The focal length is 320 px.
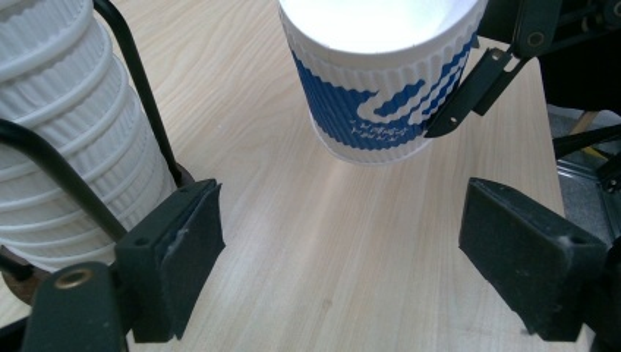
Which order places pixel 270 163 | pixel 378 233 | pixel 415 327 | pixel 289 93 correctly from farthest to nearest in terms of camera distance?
1. pixel 289 93
2. pixel 270 163
3. pixel 378 233
4. pixel 415 327

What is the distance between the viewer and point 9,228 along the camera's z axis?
115 millimetres

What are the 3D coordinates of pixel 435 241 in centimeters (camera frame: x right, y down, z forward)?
(8.6, 4.4, 21.7)

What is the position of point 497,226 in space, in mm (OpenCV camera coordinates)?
(42, 11, 71)

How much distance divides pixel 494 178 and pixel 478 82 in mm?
175

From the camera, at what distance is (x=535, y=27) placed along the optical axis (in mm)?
106

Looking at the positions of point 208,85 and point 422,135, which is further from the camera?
point 208,85

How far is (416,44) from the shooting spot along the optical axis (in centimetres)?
8.6

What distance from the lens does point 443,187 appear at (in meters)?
0.248

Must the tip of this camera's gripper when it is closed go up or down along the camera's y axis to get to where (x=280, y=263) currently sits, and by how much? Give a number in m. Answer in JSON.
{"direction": "down", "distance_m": 0.046}

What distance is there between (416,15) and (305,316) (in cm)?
15.7

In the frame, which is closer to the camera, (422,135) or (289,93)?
(422,135)

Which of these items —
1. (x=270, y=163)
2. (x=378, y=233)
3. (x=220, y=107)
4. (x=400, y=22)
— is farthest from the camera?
(x=220, y=107)

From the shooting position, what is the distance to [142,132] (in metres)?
0.143

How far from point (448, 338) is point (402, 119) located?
0.451 ft

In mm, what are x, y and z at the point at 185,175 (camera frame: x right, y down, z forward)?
(-85, -1, 215)

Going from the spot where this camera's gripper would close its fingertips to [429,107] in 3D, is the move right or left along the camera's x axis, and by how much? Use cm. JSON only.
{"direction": "right", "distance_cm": 3.4}

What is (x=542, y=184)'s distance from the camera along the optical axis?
26.1 cm

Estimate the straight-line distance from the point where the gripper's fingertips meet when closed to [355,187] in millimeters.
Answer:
128

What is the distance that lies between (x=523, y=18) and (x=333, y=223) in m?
0.152

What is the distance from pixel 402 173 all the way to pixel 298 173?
0.272ft

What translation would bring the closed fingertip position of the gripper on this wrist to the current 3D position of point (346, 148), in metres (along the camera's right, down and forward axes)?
(0.006, -0.020, 0.027)

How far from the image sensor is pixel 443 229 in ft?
0.735

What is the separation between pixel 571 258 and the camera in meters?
0.056

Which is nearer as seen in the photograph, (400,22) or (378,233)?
(400,22)

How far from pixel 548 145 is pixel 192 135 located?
1.036 feet

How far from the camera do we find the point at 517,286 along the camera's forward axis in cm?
6.8
